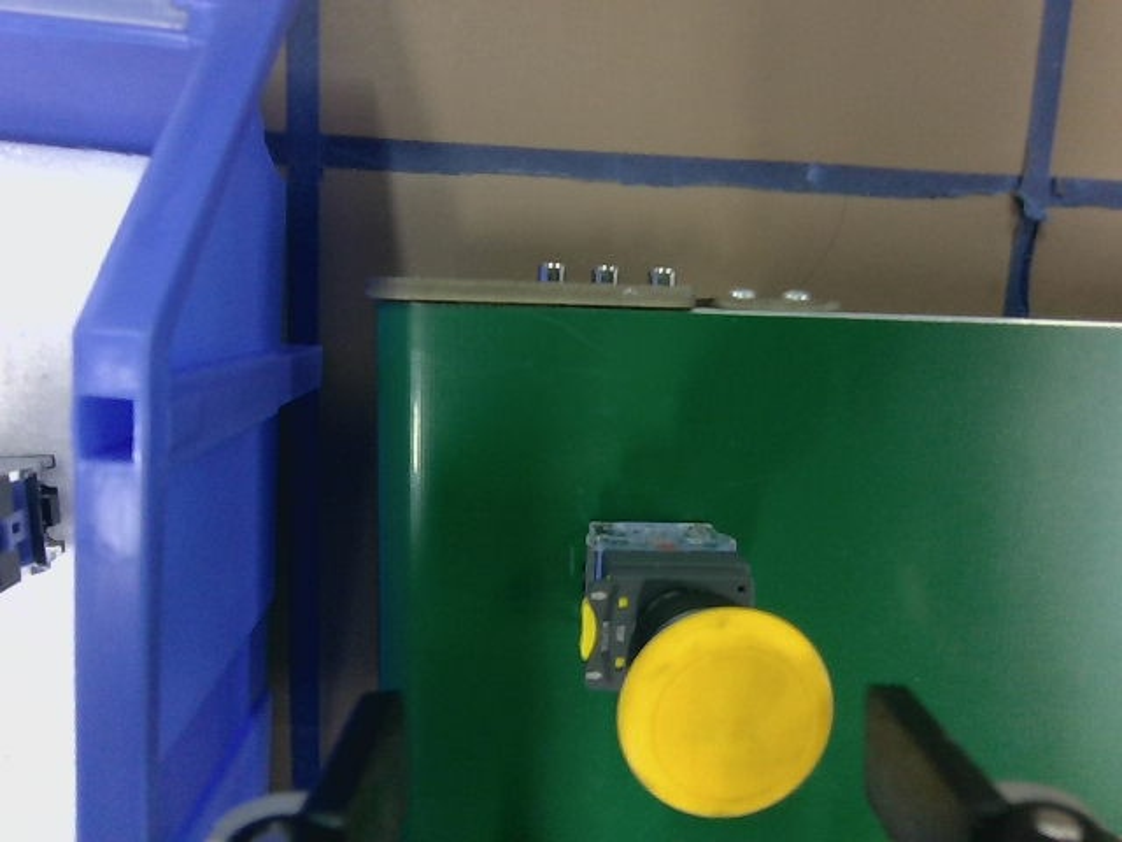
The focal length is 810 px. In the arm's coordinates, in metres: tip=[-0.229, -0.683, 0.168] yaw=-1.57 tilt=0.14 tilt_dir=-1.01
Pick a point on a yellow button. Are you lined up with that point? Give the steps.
Yellow button: at (726, 697)
Going straight down, the gripper lands at: (628, 715)
Error right in the picture ≈ 0.018 m
Error up in the picture ≈ 0.005 m
Picture right, in the arm's axes = (cos(yaw), sin(yaw)) = (cos(-1.57), sin(-1.57)) = (0.001, -1.000)
Picture up, in the arm's axes = (-sin(yaw), cos(yaw)) = (1.000, 0.001)
Move = error right × picture right + error up × picture up = 0.018 × (0.001, -1.000) + 0.005 × (1.000, 0.001) = (0.005, -0.018) m
Target = tip + move = (-0.229, -0.683) + (0.005, -0.018) = (-0.224, -0.701) m
Distance to move = √(0.005² + (-0.018)²) = 0.019 m
Lined up (within 0.02 m)? 0.019 < 0.02, so yes
